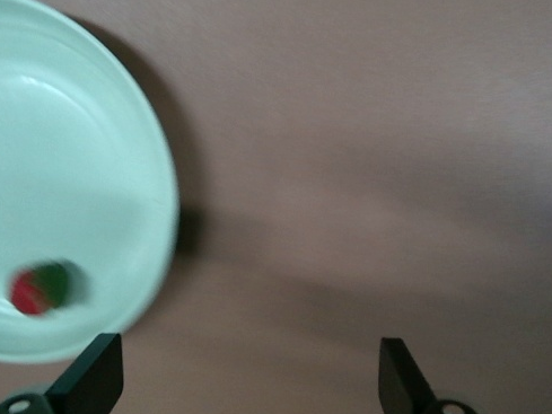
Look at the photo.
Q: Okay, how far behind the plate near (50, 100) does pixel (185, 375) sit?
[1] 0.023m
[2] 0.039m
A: [2]
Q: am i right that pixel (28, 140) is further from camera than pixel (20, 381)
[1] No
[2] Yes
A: [1]
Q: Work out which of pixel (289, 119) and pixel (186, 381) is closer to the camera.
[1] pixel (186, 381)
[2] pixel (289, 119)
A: [2]
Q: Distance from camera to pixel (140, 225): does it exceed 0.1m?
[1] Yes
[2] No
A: [1]
